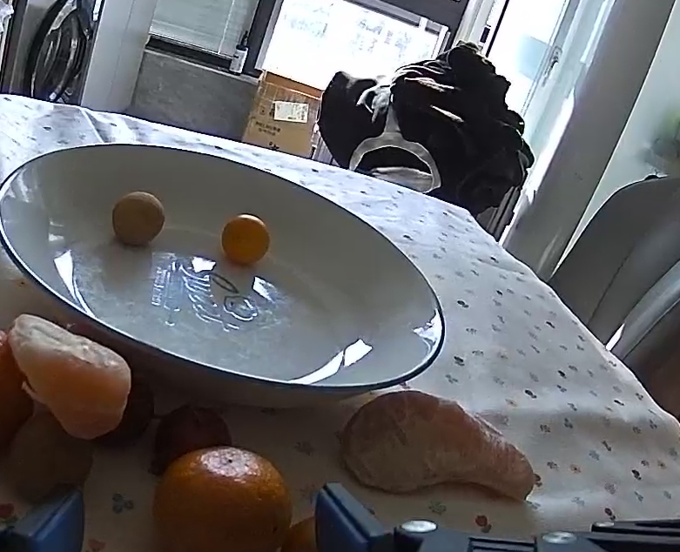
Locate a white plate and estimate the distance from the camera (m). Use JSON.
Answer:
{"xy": [298, 338], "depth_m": 0.300}

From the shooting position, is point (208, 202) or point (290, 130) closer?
point (208, 202)

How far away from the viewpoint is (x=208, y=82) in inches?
107.15

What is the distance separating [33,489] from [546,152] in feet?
4.490

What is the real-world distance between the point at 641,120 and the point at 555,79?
34.0 cm

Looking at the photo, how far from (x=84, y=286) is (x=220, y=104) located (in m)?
2.633

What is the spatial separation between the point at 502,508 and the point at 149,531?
0.152 meters

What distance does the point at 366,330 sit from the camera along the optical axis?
0.312 meters

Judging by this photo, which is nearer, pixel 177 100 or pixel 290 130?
pixel 290 130

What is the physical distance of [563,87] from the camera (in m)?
1.518

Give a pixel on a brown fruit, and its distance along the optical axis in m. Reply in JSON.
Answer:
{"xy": [50, 455], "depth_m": 0.167}

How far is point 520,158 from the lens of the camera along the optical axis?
4.233 feet

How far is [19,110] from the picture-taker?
0.439 metres

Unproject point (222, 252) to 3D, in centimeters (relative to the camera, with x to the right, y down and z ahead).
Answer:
(-6.2, -1.3, 34.2)

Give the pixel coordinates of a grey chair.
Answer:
(663, 259)

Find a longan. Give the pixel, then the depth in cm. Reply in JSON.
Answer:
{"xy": [137, 218], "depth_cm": 31.0}

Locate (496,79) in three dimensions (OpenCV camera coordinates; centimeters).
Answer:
(33.9, -40.8, 129.0)

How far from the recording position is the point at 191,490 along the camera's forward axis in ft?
0.541

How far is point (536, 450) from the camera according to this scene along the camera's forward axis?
30.9 centimetres

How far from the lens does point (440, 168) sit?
128.1cm

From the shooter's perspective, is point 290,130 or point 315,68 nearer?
point 290,130

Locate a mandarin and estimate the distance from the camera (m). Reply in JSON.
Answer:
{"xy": [221, 509], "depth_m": 0.163}
